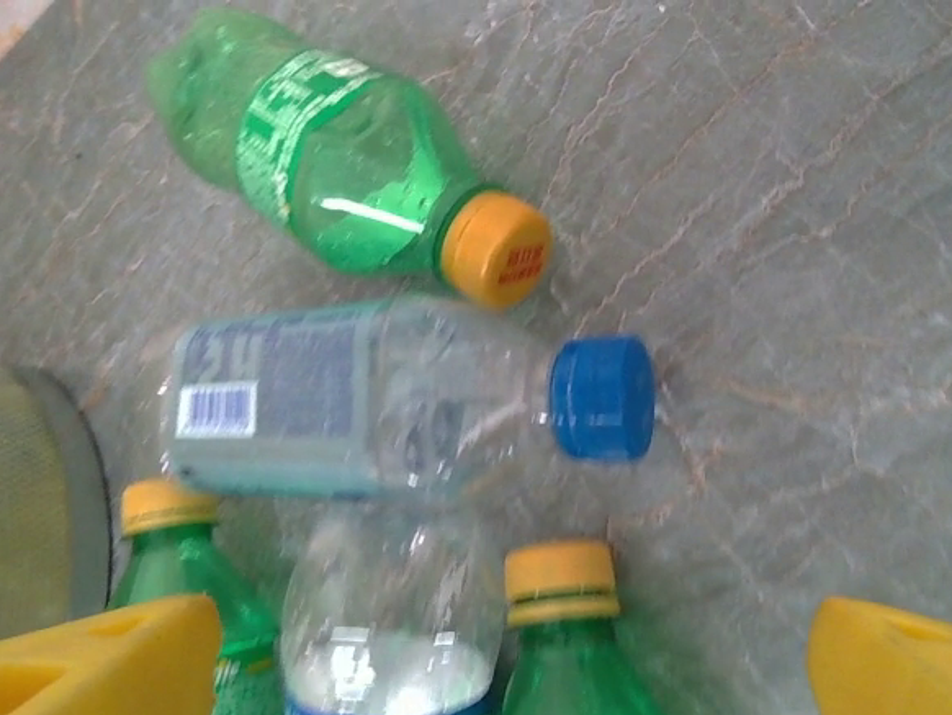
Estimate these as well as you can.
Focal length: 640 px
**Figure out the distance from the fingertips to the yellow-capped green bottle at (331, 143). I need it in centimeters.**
Roughly 14.0 cm

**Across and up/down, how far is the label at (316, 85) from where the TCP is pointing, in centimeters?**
5.7 cm left / 7.1 cm up

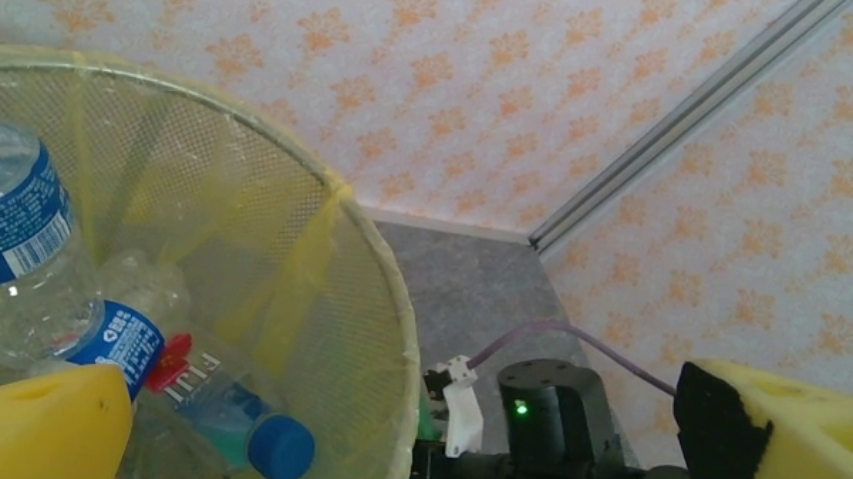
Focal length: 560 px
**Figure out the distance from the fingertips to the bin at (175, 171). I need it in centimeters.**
Roughly 27.8 cm

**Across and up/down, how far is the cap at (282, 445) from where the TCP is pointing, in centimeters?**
5.9 cm left / 17.3 cm down

